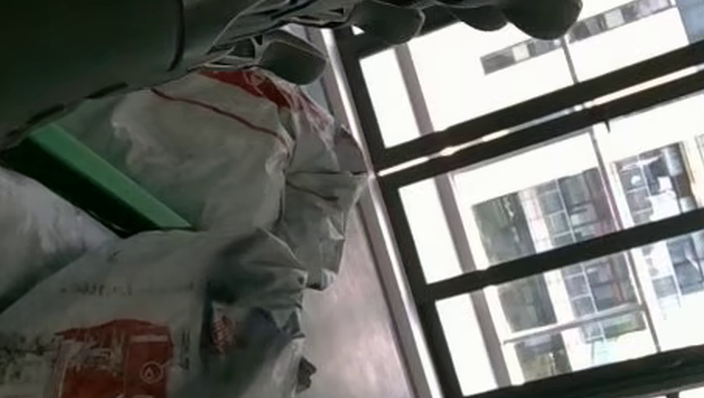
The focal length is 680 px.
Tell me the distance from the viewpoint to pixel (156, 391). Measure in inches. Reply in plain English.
The camera is separated from pixel (156, 391) by 11.2 in.
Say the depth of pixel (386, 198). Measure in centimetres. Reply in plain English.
In this image, the depth of pixel (386, 198) is roughly 262.5 cm.
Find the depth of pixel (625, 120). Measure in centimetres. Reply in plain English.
In this image, the depth of pixel (625, 120) is roughly 222.9 cm.
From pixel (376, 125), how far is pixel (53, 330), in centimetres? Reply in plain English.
The 3D distance between pixel (376, 125) and pixel (53, 330) comes to 239.1 cm.
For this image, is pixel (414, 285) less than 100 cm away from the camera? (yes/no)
no
